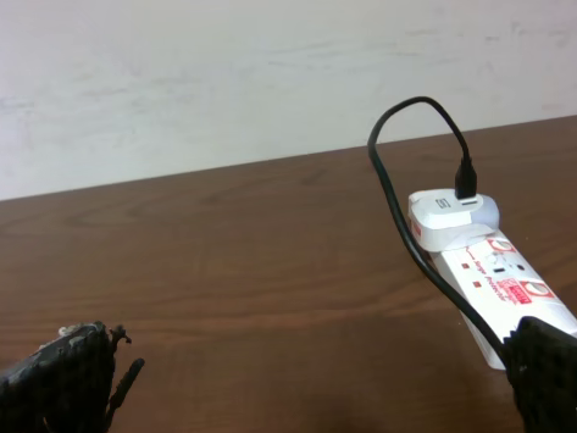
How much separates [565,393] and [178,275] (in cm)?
36.8

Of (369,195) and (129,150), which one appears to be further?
(129,150)

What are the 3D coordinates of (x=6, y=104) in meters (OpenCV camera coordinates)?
(-0.394, -0.157, 0.564)

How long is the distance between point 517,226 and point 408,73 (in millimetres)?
274

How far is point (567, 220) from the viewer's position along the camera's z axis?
0.38m

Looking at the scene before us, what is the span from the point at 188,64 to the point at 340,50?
8.16 inches

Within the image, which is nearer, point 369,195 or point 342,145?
point 369,195

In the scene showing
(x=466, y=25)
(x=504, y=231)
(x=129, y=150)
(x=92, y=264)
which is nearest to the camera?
(x=504, y=231)

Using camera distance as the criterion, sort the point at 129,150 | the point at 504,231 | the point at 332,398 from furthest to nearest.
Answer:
1. the point at 129,150
2. the point at 504,231
3. the point at 332,398

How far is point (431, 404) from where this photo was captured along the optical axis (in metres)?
0.24

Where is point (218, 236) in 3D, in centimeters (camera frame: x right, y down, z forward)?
(-7.8, 2.2, 45.3)

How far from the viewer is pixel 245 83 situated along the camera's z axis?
0.55m

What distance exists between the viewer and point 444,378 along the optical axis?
0.25m

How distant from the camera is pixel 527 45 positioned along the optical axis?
529 mm

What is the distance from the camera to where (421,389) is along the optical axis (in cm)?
24.9

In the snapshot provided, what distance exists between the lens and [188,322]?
1.123 ft

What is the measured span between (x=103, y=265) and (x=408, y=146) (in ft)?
1.39

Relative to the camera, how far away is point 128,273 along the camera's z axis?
0.42 m

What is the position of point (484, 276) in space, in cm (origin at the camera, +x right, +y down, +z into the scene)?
(15.0, 4.6, 29.5)

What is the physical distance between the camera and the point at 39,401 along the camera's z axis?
0.232 ft

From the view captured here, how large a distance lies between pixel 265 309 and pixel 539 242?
0.853 feet

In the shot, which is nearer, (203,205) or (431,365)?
(431,365)

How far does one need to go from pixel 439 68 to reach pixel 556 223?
0.913 feet
